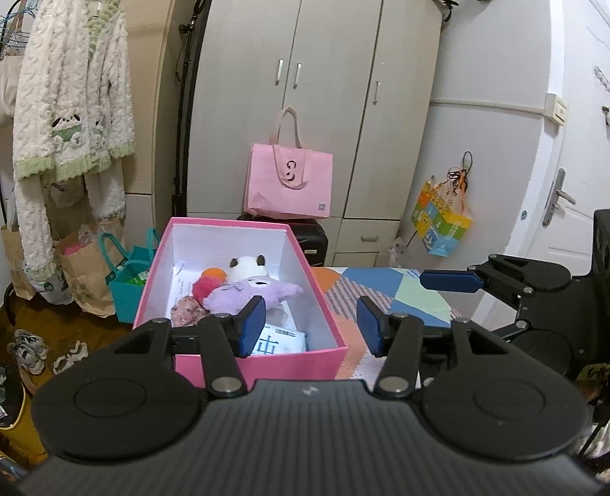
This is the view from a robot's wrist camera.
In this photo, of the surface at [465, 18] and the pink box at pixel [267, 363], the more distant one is the surface at [465, 18].
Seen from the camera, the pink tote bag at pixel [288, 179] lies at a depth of 1.034 m.
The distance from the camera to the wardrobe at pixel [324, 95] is 1.033 m.
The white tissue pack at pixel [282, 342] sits 0.327 m from the camera.
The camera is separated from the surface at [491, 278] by 0.178 m.
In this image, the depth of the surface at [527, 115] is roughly 0.669 m.
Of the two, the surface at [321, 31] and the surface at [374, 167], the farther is the surface at [374, 167].
